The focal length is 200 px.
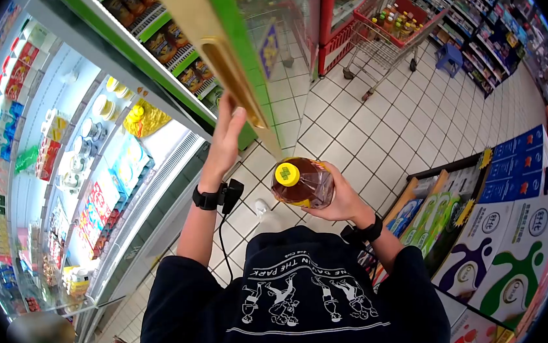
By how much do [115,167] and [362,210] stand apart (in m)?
1.190

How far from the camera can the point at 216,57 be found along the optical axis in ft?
0.700

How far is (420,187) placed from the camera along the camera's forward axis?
3.739 ft

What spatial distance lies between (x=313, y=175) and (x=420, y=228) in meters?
0.848

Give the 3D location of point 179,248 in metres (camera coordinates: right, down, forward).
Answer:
(-0.189, 0.157, 0.354)

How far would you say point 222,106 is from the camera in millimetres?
329

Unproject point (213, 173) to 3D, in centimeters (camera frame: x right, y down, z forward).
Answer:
(-9.8, 0.4, 31.7)

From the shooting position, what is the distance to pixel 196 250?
0.347 m

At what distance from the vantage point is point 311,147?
150.5 cm

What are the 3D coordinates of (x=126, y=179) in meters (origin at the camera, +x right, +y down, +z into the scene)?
(-0.793, 0.056, 0.868)

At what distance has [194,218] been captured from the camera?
1.112ft

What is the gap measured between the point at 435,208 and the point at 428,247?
21.4cm

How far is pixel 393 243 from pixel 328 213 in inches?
6.75

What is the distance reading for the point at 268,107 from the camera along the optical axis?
1.509m

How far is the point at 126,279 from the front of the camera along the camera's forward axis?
3.424ft

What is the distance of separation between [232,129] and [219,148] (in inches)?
1.45

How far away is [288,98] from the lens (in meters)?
1.558
